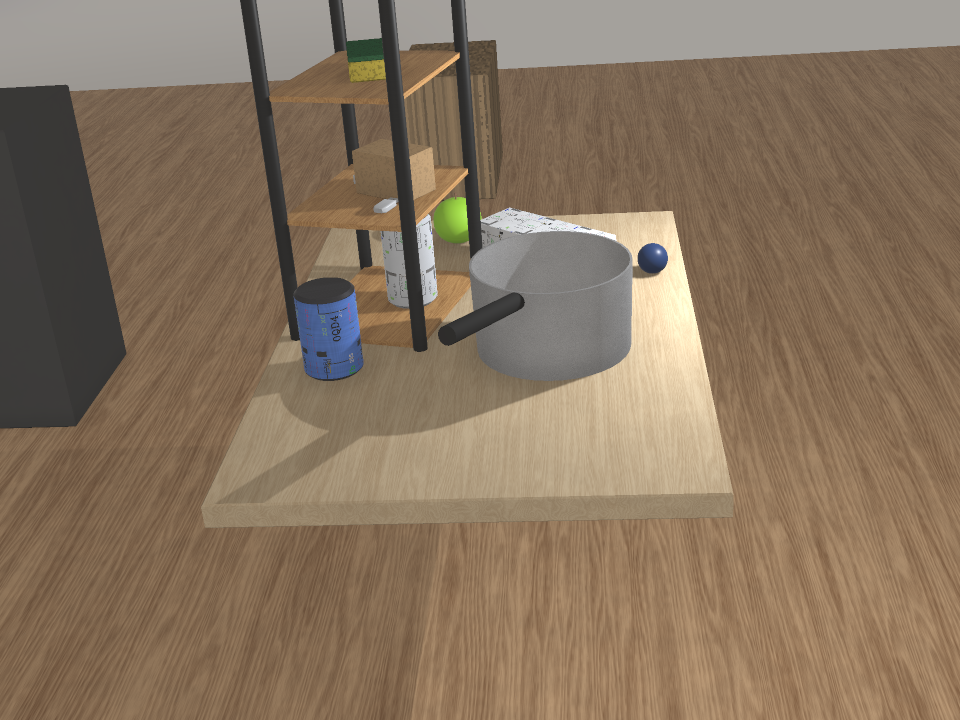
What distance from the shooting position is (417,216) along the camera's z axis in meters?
1.55

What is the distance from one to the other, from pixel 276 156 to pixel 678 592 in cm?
126.9

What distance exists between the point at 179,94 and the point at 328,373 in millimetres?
4944

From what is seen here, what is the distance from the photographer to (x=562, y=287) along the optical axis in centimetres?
164.4

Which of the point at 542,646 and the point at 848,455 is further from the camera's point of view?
the point at 848,455

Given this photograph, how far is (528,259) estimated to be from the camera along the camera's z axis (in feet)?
5.33

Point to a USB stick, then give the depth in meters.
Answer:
[385, 205], 1.571 meters

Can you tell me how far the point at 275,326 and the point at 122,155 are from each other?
6.652 ft

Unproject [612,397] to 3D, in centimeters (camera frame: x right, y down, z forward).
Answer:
(15.4, 4.3, 144.6)

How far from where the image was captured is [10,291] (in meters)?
2.98

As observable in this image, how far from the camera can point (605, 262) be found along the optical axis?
5.236 ft

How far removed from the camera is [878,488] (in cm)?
265.7

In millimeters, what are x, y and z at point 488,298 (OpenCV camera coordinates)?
(10, -73, 1482)

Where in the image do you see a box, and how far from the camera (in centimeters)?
[381, 169], 160.1 centimeters

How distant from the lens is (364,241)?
181.5 cm

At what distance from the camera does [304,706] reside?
2.17m

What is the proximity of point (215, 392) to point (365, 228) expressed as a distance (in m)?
1.82

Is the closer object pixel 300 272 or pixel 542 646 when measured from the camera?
pixel 542 646

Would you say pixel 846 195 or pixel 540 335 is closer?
pixel 540 335
